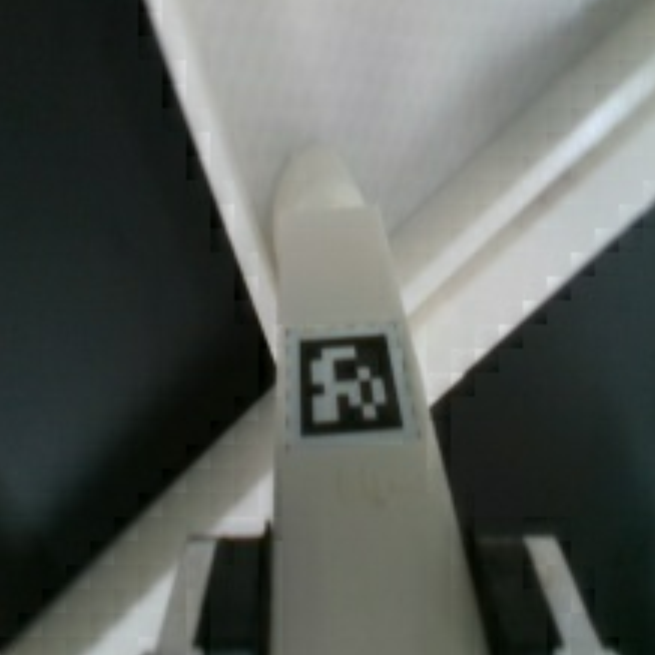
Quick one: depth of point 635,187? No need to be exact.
Around 18 cm.
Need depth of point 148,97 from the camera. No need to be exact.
16 cm, roughly.
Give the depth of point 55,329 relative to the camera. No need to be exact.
That's 17 cm.
